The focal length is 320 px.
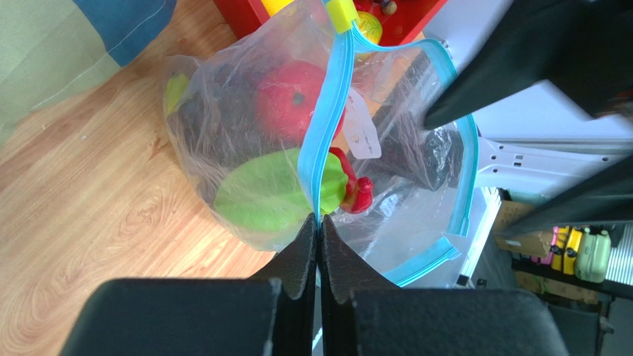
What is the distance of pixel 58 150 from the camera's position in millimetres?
267

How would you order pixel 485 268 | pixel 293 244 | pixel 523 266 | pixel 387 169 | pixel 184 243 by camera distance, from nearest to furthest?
pixel 293 244 → pixel 387 169 → pixel 184 243 → pixel 485 268 → pixel 523 266

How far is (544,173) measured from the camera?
1.297 feet

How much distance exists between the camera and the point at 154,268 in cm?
33.0

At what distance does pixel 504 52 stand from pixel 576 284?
14.332ft

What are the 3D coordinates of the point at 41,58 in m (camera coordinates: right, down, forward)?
(-0.167, -0.073, 0.190)

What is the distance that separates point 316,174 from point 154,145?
0.249 metres

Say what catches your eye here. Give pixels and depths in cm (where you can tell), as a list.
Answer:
- green toy mango [275,197]
- thin teal-blue plastic zipper strip [327,111]: 13.4 cm
- glossy red toy apple [293,100]: 18.1 cm

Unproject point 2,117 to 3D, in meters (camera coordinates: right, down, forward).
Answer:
(-0.195, -0.039, 0.195)

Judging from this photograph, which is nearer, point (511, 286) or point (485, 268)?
point (485, 268)

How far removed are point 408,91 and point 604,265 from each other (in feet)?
13.191

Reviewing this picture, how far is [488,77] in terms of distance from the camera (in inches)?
6.60

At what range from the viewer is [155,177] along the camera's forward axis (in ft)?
1.054

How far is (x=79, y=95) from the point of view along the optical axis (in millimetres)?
272

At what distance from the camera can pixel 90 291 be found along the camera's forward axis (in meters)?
0.294

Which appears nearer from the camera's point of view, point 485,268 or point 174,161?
point 174,161

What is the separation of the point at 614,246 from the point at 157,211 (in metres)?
4.351

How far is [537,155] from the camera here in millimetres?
413
